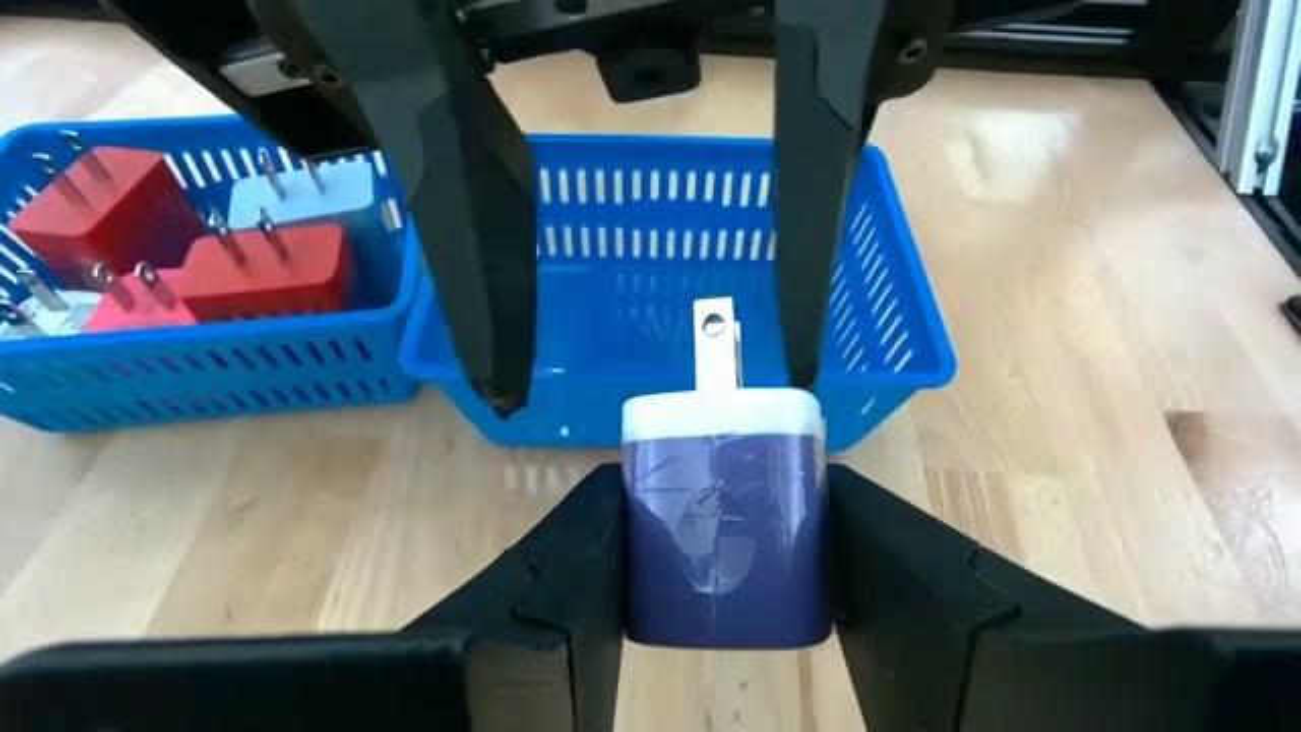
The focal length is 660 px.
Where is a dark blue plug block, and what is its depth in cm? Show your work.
Location: (726, 533)
Opposite edges: (719, 297), (729, 647)
Size in pixels = sqrt((729 - 719)^2 + (647 - 297)^2) = 350 px
Real size ≈ 4.9 cm
Depth = focal length * real size / size in pixels = 660 * 4.9 / 350 = 9.2 cm
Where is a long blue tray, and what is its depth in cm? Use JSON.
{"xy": [895, 306], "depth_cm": 20.9}
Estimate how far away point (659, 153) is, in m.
0.244
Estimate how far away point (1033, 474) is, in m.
0.223
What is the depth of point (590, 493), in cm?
9.4
